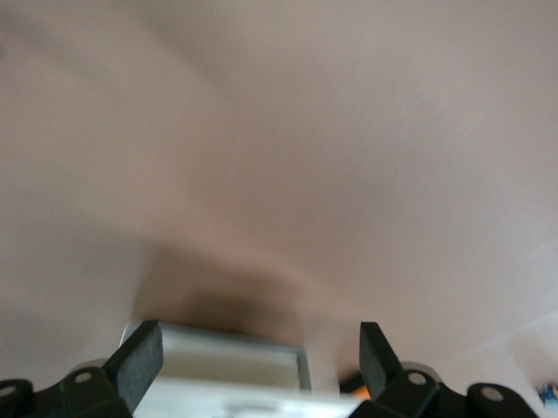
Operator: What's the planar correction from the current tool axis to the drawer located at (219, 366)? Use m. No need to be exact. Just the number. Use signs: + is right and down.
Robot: [-0.09, 0.21]
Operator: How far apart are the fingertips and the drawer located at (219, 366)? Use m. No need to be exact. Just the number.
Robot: 0.42
